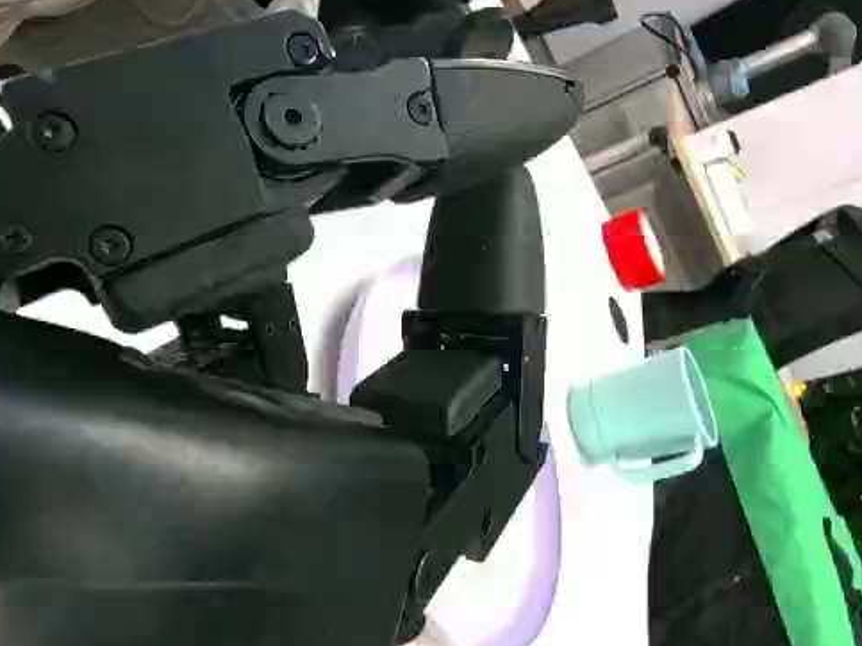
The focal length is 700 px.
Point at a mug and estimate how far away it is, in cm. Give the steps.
Position in the image: (643, 409)
Edge pixels: (577, 443), (709, 399)
Size in the image = sqrt((709 - 577)**2 + (443 - 399)**2) = 139 px
Physical size ~ 11.1 cm
Depth = focal length * physical size / size in the image = 700 * 11.1 / 139 = 55.9 cm
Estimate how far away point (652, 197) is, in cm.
178.3
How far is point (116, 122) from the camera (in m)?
0.069
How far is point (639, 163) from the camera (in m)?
1.751
